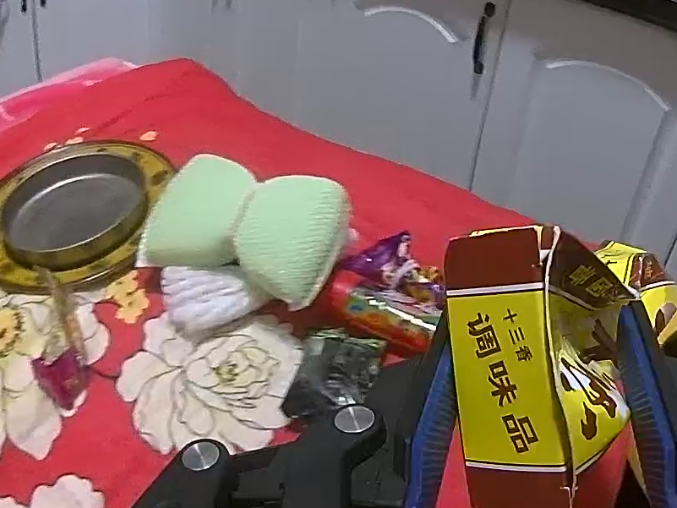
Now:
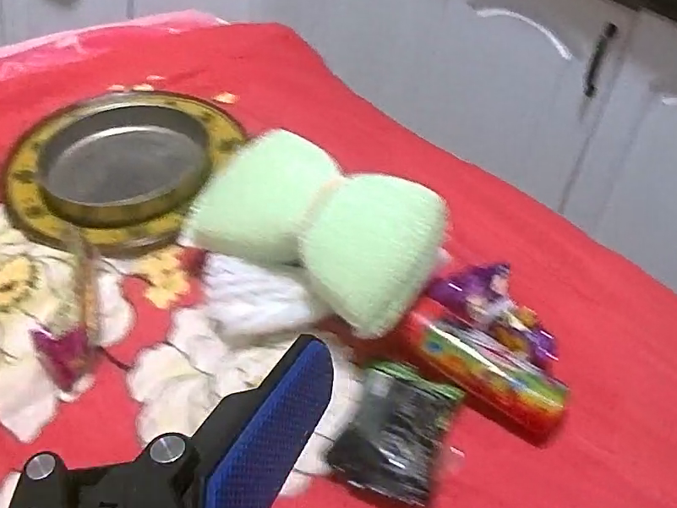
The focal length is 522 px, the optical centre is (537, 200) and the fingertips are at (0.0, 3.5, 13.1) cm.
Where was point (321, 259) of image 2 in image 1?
[254, 254]
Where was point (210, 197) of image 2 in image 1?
[154, 223]
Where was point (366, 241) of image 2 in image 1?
[286, 232]
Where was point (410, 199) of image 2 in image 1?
[317, 191]
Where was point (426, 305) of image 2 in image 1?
[344, 276]
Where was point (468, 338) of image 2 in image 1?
[384, 297]
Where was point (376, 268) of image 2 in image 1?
[298, 252]
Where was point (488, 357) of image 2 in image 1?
[402, 309]
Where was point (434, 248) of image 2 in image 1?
[343, 228]
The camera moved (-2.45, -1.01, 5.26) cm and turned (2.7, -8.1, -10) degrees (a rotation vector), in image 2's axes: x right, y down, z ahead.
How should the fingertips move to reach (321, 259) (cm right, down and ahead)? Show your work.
Match in image 1: (254, 254)
Lens distortion: too large to triangulate
Depth by eye: about 22.6 cm
Right of the camera: about -10.0 cm
Down from the camera: about 2.8 cm
From the fingertips = (right, down, depth) - fingertips = (-10.0, 2.8, 22.6) - (0.0, 3.5, 13.1) = (-10.0, -0.7, 9.5) cm
Between the fingers? no
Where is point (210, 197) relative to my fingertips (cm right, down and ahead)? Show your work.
Match in image 1: (154, 223)
Lens distortion: too large to triangulate
Depth by eye: about 23.5 cm
Right of the camera: about -17.2 cm
Down from the camera: about -0.1 cm
From the fingertips = (right, down, depth) - fingertips = (-17.2, -0.1, 23.5) - (0.0, 3.5, 13.1) = (-17.2, -3.6, 10.4) cm
Between the fingers? no
